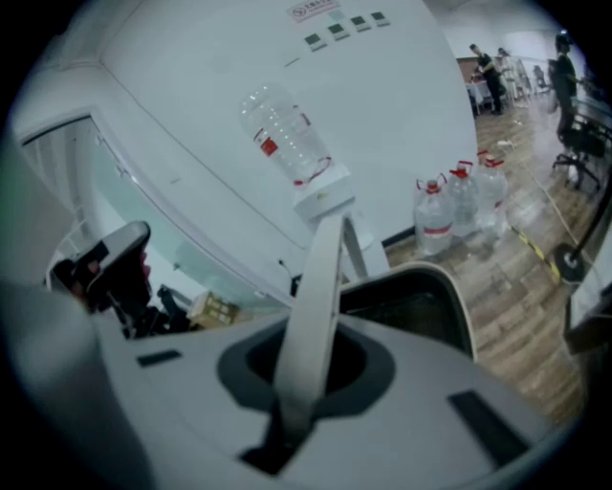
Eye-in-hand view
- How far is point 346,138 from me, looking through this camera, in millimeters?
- about 660 millimeters
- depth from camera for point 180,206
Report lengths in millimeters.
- about 737 millimeters
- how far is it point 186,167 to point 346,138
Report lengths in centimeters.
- about 102.8 centimeters
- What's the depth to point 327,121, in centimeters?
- about 61.2 centimeters
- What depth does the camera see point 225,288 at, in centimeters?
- about 127.1 centimeters
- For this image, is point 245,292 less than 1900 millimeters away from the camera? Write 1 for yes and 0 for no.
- 1
